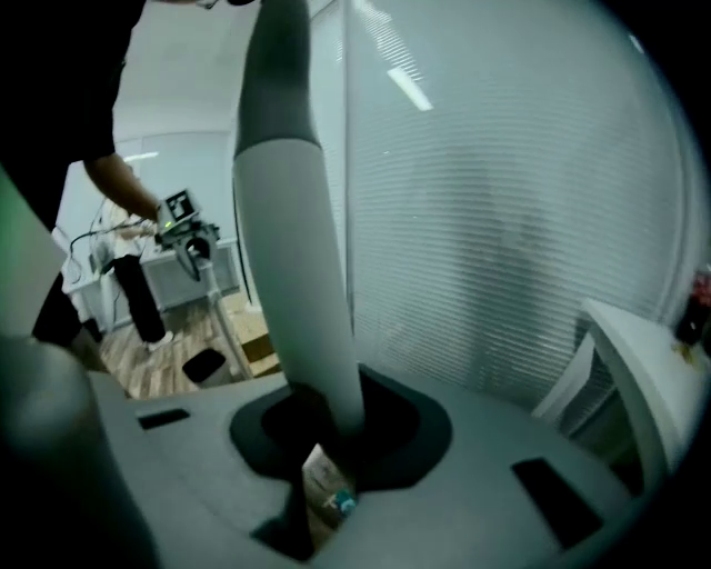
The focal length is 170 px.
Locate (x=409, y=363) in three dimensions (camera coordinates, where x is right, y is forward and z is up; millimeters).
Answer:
(264, 681, -360)

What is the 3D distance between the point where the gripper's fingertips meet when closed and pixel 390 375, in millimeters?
822

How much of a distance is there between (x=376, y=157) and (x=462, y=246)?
421 millimetres

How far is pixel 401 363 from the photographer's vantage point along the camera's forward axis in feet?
2.344

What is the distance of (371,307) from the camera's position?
0.747 m

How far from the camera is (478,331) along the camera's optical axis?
0.448 metres

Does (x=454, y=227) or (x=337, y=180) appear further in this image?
(x=337, y=180)

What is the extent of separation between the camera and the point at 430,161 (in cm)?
40.2

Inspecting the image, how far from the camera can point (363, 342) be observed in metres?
0.856

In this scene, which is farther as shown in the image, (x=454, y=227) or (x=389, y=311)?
(x=389, y=311)

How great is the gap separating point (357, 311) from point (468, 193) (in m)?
0.658

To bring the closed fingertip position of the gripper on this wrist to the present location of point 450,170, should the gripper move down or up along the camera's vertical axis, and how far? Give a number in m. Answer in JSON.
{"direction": "up", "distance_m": 0.369}

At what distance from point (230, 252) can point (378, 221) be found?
245.9cm

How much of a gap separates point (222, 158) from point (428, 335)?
2.988m

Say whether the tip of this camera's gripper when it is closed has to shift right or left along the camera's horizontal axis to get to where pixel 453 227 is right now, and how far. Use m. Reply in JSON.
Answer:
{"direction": "right", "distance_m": 0.307}

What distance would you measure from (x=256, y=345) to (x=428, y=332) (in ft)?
2.597

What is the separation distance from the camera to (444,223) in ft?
1.444

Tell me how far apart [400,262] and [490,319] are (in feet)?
1.146

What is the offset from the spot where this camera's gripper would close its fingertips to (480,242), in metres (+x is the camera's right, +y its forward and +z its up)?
(0.366, 0.280, 0.164)

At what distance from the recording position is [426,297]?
0.552m

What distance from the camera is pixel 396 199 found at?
0.519 meters

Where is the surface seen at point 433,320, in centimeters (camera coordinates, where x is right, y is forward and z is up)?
(29.9, 55.3, -13.4)

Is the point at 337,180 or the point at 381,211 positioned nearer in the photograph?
the point at 381,211

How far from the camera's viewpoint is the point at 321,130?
2.007 feet

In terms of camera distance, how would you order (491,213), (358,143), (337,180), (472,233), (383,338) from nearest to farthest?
(491,213) → (472,233) → (358,143) → (337,180) → (383,338)

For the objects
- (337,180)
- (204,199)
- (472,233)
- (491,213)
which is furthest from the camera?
(204,199)

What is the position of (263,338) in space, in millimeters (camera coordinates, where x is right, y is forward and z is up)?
(-435, 770, -279)
